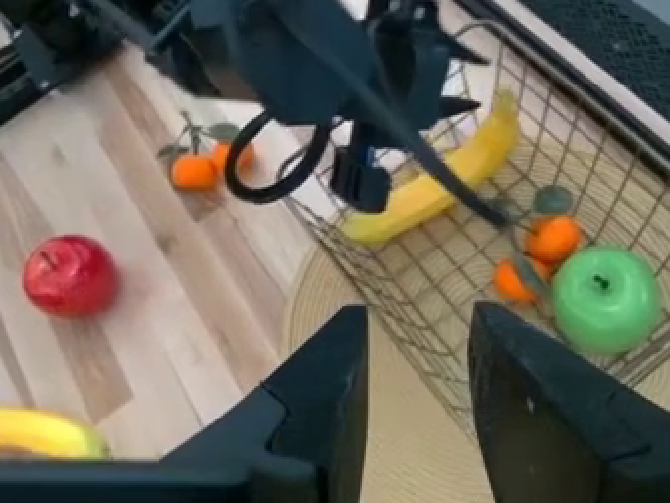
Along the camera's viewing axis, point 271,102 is 0.288 m out.
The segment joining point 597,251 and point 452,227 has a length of 0.141 m.
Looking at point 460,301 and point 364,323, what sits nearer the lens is point 364,323.
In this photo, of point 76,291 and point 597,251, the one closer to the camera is point 597,251.
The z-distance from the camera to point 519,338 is 0.088 m.
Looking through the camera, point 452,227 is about 0.583 m away.
